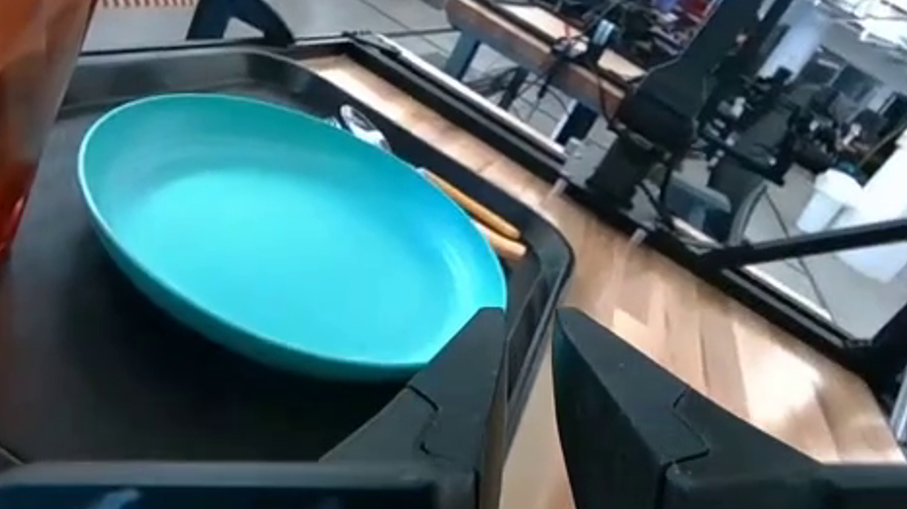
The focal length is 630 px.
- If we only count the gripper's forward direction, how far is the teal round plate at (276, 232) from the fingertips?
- Around 26.3 cm to go.
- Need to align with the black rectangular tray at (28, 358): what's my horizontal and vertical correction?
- Shift 18.3 cm left and 7.3 cm down.
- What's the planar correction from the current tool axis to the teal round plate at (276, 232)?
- The gripper should go 13.4 cm left and 7.7 cm down.
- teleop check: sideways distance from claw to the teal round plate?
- Close to 13.4 cm left.
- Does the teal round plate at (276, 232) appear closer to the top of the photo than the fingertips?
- Yes.
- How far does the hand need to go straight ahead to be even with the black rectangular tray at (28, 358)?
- 11.1 cm ahead.
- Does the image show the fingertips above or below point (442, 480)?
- In the image, the fingertips are above point (442, 480).
